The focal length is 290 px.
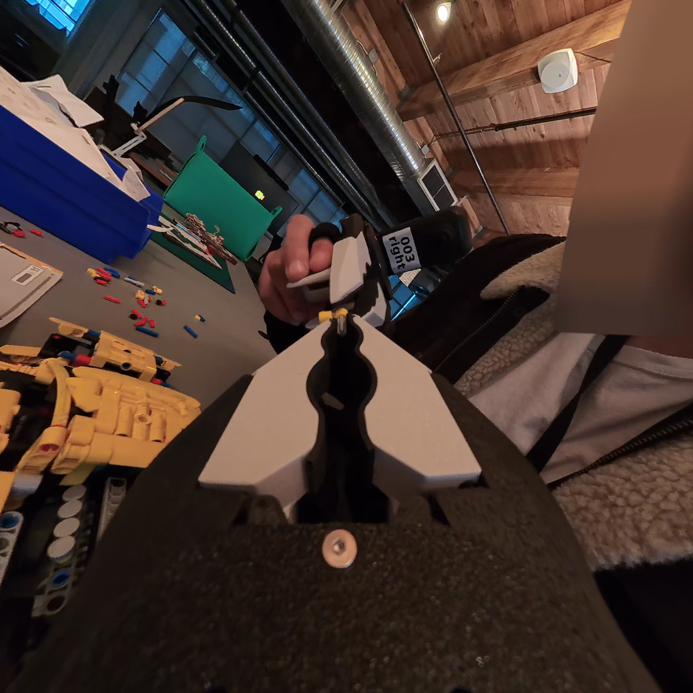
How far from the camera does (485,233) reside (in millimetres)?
4644

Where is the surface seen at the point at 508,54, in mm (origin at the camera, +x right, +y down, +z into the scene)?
(1410, -2544, 2532)

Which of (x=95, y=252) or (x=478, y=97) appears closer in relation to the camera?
(x=95, y=252)

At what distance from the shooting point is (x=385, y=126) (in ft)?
11.024

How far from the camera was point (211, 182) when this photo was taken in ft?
4.004

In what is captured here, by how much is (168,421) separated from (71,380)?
0.048 metres

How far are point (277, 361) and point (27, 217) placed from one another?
48.3 cm

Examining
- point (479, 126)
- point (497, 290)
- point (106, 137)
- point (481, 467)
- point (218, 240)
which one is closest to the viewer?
point (481, 467)

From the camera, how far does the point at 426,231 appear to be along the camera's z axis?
10.32 inches

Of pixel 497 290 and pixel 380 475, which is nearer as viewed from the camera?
pixel 380 475

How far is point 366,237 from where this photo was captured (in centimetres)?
24.3

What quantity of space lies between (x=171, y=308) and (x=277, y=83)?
617.2 centimetres

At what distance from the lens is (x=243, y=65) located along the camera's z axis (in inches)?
189.91

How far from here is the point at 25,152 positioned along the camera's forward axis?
0.328m

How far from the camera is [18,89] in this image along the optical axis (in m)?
0.395

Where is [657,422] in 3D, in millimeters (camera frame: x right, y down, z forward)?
(216, 53, 201)

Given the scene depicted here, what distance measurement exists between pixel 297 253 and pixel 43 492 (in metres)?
0.189
